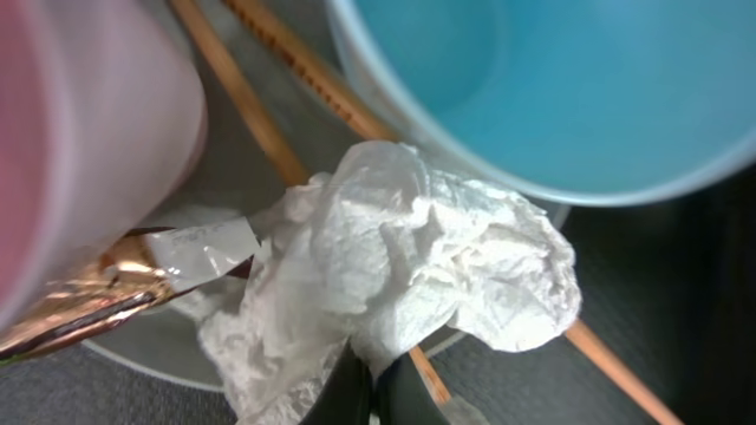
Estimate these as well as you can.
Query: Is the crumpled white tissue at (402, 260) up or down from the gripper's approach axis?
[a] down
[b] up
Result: [b]
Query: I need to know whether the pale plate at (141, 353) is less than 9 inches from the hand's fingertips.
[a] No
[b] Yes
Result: [b]
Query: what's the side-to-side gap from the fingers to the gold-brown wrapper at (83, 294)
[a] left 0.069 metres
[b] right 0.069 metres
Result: [a]
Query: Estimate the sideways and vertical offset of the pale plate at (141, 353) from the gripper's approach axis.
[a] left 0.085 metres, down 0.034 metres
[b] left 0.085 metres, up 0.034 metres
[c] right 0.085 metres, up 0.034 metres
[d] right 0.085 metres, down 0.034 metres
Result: [a]
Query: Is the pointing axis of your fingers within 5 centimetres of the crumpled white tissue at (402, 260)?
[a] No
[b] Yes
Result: [b]
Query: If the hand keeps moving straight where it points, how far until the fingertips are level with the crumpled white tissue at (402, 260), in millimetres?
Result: 6 millimetres
